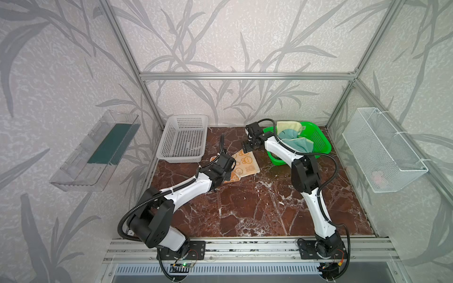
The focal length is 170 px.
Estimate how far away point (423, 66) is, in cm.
63.8
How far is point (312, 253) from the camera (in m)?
0.741
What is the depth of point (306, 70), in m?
0.974
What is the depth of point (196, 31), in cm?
81.9
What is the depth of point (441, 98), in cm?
58.5
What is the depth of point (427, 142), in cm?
62.7
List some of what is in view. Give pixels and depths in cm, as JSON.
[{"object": "white plastic basket", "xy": [184, 140], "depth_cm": 115.6}, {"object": "white wire mesh basket", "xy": [379, 164], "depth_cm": 80.3}, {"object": "pink object in wire basket", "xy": [378, 178], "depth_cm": 76.9}, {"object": "aluminium base rail", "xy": [375, 257], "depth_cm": 73.6}]
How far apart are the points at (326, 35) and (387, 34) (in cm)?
26.1
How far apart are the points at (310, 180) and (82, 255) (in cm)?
87.7
